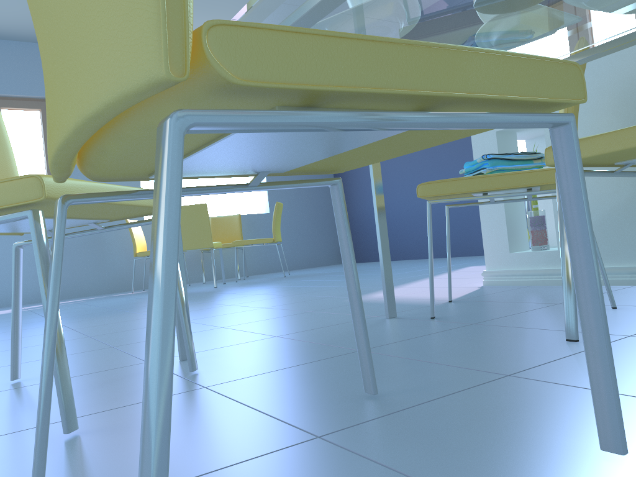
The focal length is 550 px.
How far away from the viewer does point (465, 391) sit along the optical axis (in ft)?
2.62

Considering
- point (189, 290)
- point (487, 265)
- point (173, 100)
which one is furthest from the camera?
point (189, 290)

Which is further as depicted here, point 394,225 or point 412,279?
point 394,225

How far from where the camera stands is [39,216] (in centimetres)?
80

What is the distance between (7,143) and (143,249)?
4.25 meters

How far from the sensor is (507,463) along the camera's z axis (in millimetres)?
539

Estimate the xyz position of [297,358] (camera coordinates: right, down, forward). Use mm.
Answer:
(-45, 257, 1183)

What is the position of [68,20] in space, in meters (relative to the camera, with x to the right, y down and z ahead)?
(-0.18, -0.16, 0.41)

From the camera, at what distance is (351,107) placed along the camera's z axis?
16.5 inches

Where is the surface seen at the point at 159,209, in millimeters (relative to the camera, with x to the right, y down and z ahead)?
(-87, -16, 301)

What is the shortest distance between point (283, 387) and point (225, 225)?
5.16m

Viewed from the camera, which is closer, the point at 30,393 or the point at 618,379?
the point at 618,379

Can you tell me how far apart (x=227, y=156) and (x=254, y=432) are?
38cm

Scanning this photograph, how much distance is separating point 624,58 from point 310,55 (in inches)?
70.3

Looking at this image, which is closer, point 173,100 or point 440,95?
point 173,100

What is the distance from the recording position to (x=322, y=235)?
693 centimetres

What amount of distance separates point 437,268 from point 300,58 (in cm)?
364

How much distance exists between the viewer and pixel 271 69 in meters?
0.34

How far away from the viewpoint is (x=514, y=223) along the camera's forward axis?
2238 millimetres

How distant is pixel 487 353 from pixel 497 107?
26.0 inches

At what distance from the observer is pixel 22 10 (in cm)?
467

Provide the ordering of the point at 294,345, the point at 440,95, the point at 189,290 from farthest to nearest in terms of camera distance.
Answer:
1. the point at 189,290
2. the point at 294,345
3. the point at 440,95

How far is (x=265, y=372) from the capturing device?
107 cm
